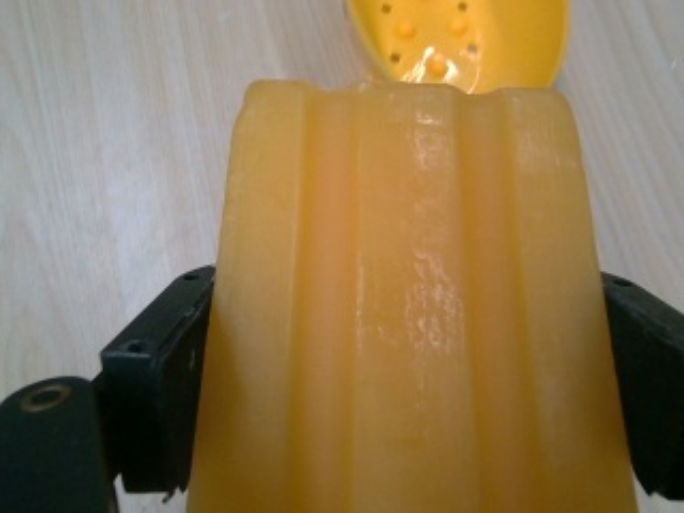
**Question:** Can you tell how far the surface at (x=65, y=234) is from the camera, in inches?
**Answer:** Somewhere near 7.3 in.

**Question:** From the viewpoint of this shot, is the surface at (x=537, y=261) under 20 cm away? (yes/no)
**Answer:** Yes.

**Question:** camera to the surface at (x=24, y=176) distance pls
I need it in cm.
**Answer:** 19.1 cm, roughly.

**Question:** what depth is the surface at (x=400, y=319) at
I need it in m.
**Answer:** About 0.078 m.

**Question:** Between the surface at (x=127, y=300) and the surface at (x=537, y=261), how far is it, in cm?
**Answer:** My estimate is 15.5 cm.

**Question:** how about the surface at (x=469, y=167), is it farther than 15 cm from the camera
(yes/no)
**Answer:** No.

